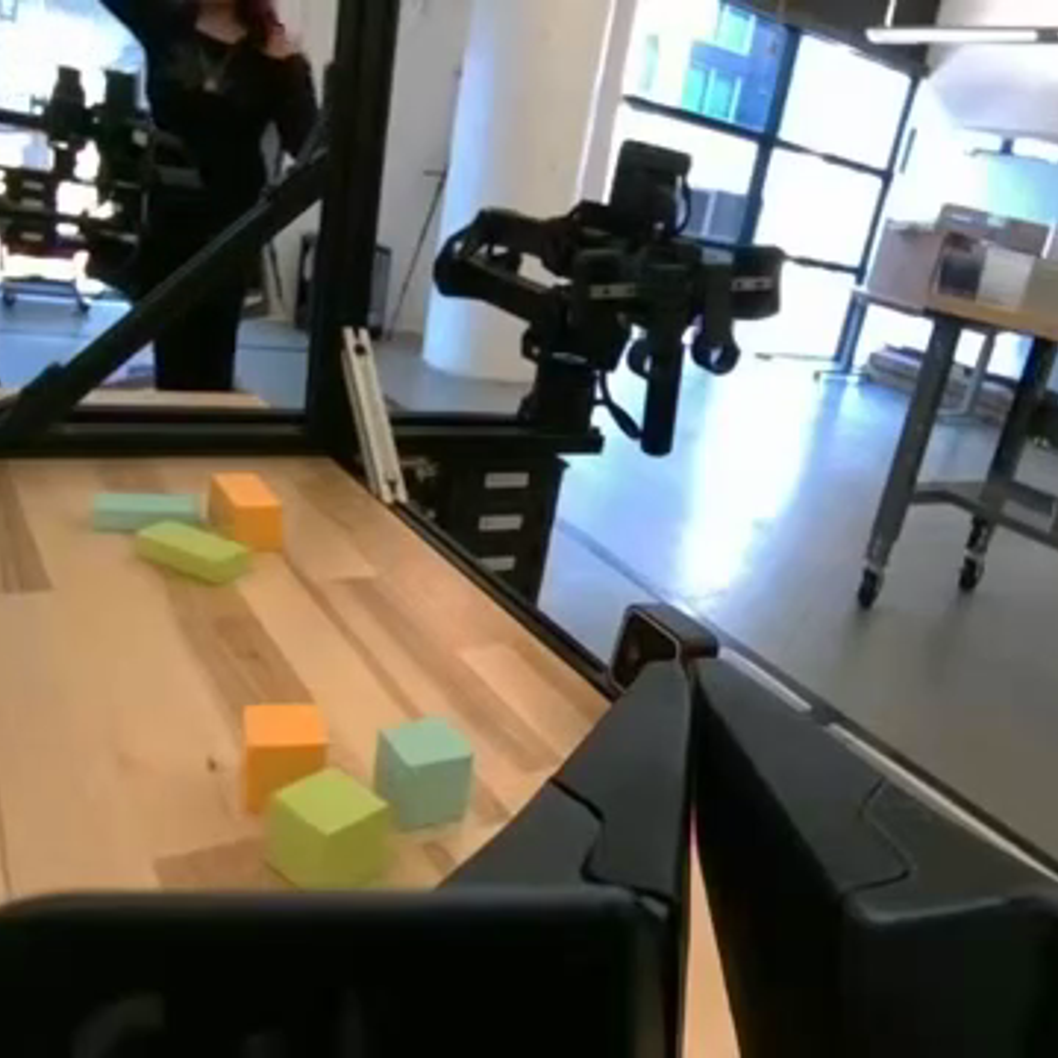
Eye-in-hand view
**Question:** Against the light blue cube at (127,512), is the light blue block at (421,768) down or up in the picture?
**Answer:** down

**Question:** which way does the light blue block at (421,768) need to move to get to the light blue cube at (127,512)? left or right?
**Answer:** left

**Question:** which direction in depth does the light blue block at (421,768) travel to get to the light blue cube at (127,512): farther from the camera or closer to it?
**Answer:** farther

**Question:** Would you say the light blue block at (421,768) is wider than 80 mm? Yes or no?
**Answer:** no

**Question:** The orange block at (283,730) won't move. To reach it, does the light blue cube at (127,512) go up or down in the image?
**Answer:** down

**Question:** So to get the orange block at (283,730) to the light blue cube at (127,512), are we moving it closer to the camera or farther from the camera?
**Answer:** farther

